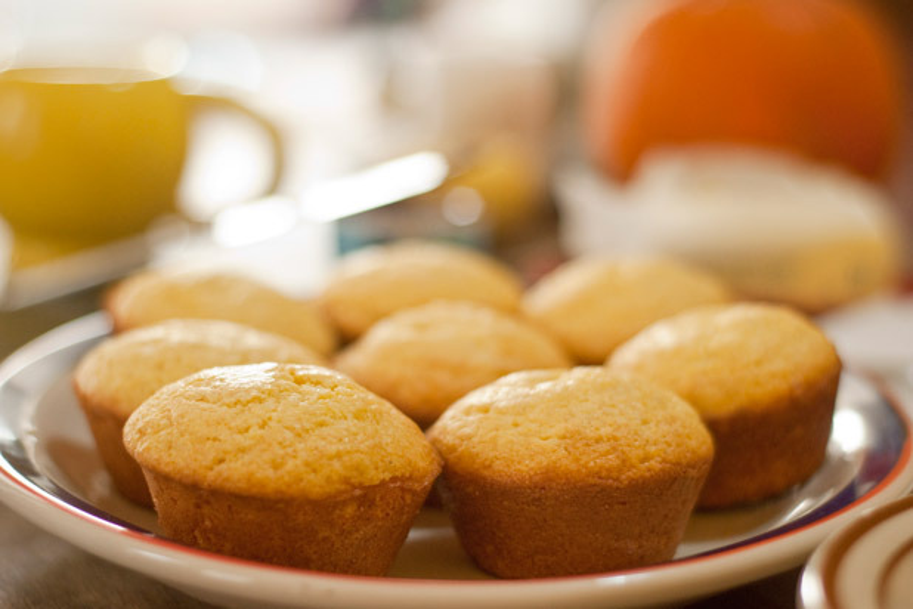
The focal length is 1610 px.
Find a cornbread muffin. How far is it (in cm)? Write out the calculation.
Pixel: (284, 467)
Edges: (124, 435), (426, 494)
Size in pixels = √((426 - 124)² + (494 - 435)²) = 308 px
True size ≈ 6.3 cm
Depth = focal length × true size / size in pixels = 1610 × 6.3 / 308 = 32.9 cm
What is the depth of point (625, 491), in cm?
34.2
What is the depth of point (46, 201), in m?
0.633
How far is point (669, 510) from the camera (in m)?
0.347
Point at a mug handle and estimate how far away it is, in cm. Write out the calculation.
Pixel: (253, 117)
Edges: (185, 93), (284, 164)
Size in pixels = √((284 - 185)² + (164 - 93)²) = 122 px
True size ≈ 5.1 cm
Depth = focal length × true size / size in pixels = 1610 × 5.1 / 122 = 67.3 cm
